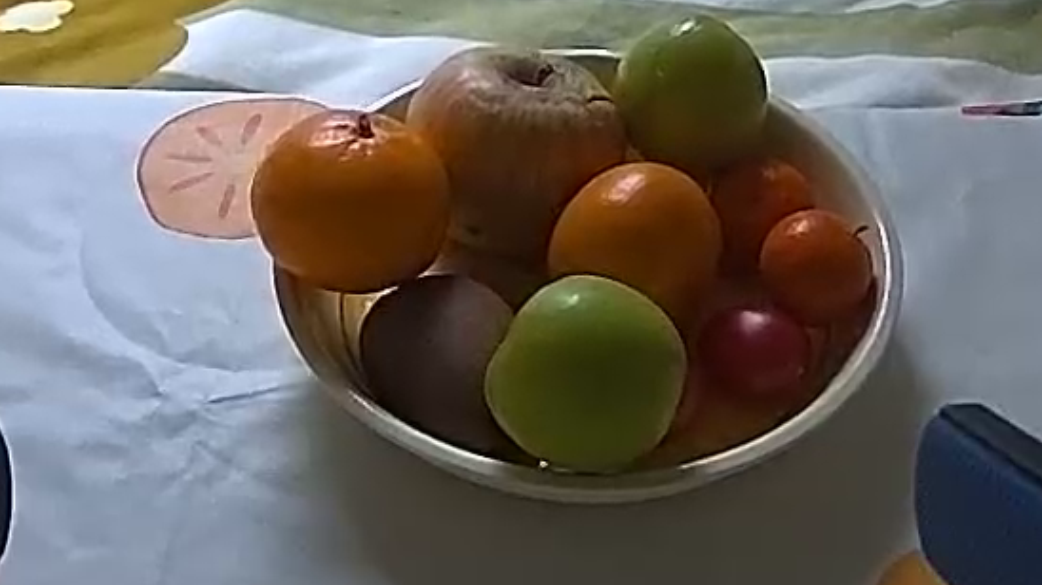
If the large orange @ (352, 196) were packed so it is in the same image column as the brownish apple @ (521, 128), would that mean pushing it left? no
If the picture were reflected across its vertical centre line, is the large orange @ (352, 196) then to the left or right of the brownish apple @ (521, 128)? right
